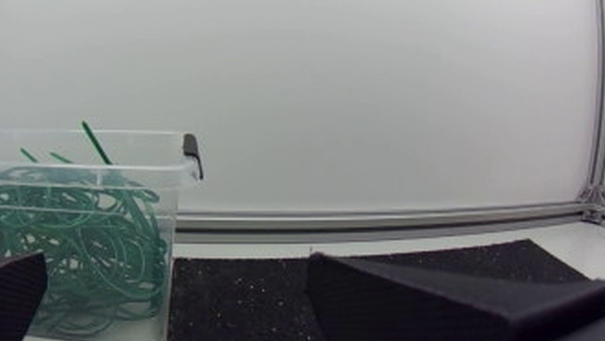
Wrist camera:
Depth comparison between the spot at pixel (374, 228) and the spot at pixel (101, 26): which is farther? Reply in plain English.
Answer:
The spot at pixel (374, 228), I'd say.
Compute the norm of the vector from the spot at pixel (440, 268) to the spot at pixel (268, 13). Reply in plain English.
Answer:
About 43.8 centimetres.
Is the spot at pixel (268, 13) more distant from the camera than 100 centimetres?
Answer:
No.
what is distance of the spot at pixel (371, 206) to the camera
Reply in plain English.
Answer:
Around 71.4 centimetres.
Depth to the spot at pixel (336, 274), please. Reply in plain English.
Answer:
Somewhere near 9.9 centimetres.
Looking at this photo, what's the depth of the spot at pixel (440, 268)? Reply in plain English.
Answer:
Maybe 54.3 centimetres.
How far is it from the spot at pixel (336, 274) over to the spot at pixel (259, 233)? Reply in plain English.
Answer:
It comes to 53.3 centimetres.
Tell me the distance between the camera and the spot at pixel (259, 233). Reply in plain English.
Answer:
The spot at pixel (259, 233) sits about 62.3 centimetres away.
